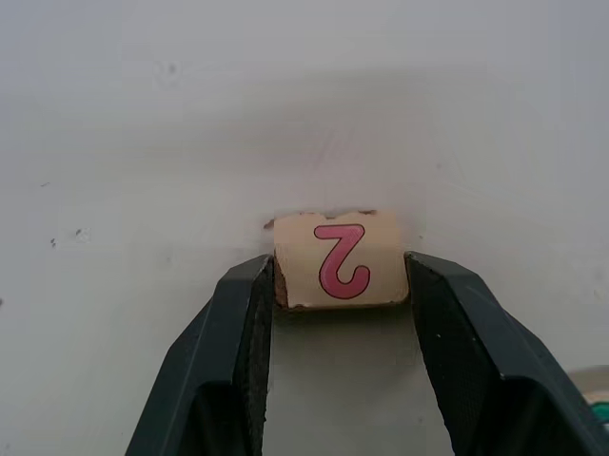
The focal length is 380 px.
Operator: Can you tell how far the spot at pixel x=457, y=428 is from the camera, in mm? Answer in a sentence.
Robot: It's 68 mm away.
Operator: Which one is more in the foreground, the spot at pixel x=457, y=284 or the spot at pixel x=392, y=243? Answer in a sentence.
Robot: The spot at pixel x=457, y=284 is the nearer one.
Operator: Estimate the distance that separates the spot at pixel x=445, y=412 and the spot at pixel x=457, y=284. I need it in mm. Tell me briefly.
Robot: Straight line: 25 mm.
